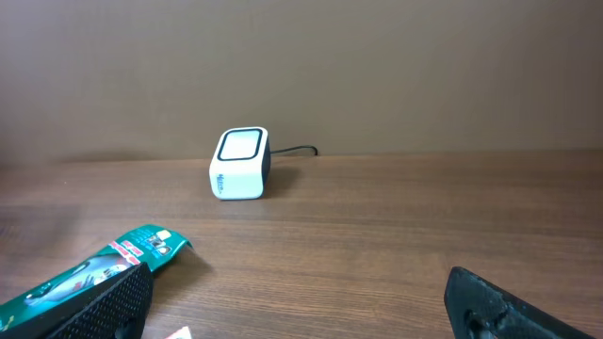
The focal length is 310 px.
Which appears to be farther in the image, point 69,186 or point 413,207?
point 69,186

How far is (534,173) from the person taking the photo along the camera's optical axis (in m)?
0.485

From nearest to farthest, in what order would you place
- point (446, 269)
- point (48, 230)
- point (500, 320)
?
point (500, 320), point (446, 269), point (48, 230)

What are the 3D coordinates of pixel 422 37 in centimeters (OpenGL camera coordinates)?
(20.6, 21.8, -50.4)

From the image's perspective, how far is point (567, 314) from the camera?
0.268m

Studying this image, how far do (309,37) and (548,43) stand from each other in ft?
1.246

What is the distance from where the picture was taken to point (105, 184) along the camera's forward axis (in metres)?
0.641

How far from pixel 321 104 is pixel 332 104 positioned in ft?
0.066

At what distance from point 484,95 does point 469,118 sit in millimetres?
45

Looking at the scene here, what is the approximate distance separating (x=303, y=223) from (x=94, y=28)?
580mm

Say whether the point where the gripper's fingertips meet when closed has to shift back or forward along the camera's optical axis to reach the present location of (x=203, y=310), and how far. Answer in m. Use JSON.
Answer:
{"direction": "forward", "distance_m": 0.222}

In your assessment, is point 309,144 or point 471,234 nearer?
point 471,234

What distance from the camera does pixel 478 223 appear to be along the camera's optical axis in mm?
392

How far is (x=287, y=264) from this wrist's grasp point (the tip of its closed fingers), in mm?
282

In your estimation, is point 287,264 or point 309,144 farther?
point 309,144

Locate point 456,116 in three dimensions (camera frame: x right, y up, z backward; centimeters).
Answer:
(28.7, 9.5, -55.4)

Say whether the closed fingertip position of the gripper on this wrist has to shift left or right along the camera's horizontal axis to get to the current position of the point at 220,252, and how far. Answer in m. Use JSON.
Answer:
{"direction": "left", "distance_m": 0.101}

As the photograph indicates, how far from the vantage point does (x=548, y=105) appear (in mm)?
515

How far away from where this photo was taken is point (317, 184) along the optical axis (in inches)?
21.04

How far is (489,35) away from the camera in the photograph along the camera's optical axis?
1.586 feet

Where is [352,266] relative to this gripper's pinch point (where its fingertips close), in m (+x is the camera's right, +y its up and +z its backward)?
(0.062, -0.077, -0.255)

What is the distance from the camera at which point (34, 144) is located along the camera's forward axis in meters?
0.794

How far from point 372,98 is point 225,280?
40.4cm

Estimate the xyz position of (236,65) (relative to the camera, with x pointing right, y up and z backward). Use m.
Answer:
(-0.121, 0.199, -0.590)

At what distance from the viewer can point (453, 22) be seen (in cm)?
48.5

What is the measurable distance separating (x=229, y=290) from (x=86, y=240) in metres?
0.276

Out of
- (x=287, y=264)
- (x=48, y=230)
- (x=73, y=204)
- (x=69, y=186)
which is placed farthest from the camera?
(x=69, y=186)
